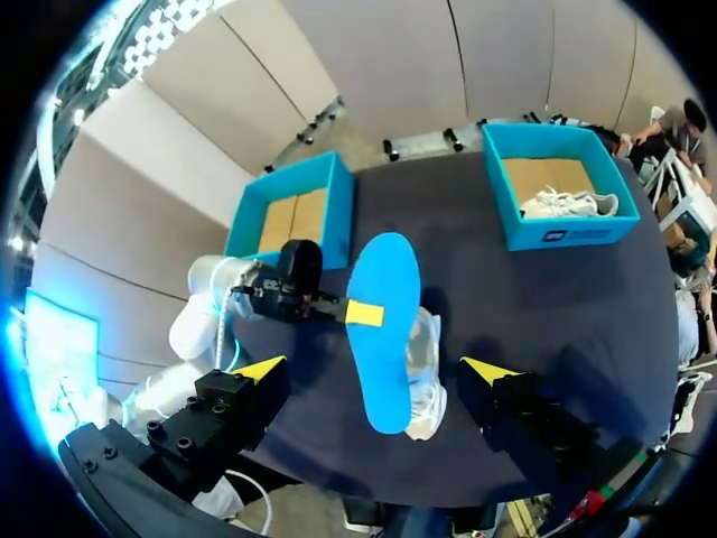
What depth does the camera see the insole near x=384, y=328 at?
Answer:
261 mm or so.
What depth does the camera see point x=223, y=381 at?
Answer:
72 mm or so.
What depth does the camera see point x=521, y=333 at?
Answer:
437 mm or so.
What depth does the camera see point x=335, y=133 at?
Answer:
2067 mm or so.
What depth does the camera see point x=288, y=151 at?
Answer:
2233 mm or so.
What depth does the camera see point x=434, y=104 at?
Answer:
1288 mm or so.
